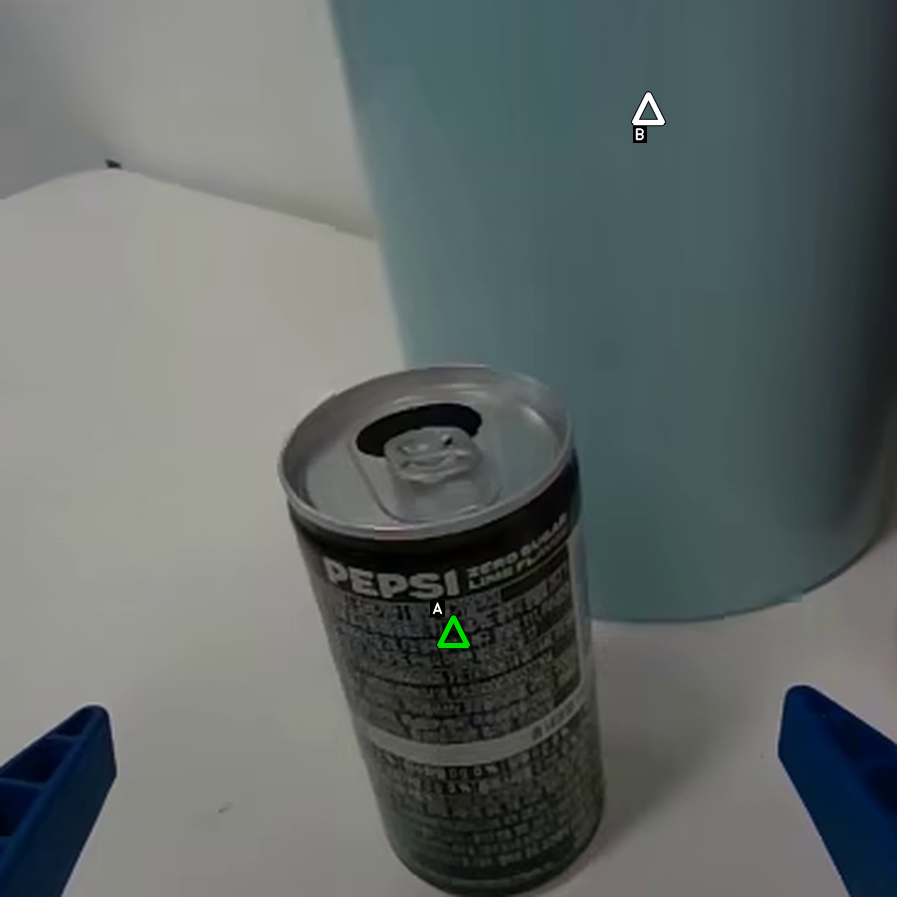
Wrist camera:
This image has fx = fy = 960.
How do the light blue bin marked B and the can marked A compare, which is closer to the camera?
the can

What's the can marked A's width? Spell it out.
five centimetres

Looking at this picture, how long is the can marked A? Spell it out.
eleven centimetres

